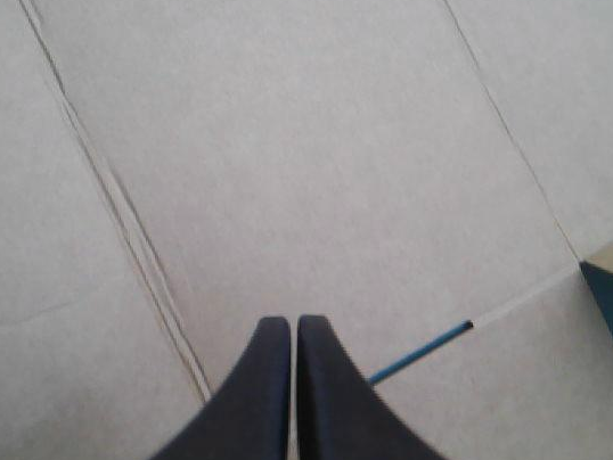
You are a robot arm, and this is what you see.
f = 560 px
The board at [309, 136] sits 25.2 cm from the camera.
Out of the surface at [13, 152] and the surface at [531, 333], the one further from the camera is the surface at [531, 333].
distance from the surface at [210, 123] to the board at [309, 136] is roughly 4.4 cm
In this image, the depth of the surface at [210, 123] is roughly 24.3 cm.
The surface at [465, 448] sits 25.0 cm from the camera.
The camera is separated from the surface at [230, 222] by 23.9 cm.
From where the picture was taken, the surface at [274, 156] is about 24.7 cm away.
